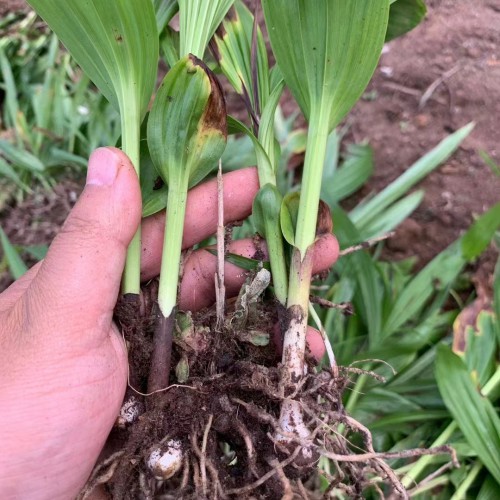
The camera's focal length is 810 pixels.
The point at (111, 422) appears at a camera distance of 29cm.
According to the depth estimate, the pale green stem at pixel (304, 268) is 29cm from the camera.
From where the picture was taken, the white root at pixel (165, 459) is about 28cm away.
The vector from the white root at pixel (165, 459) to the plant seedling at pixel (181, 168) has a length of 10cm.
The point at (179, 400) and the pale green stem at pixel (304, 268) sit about 6cm from each other.
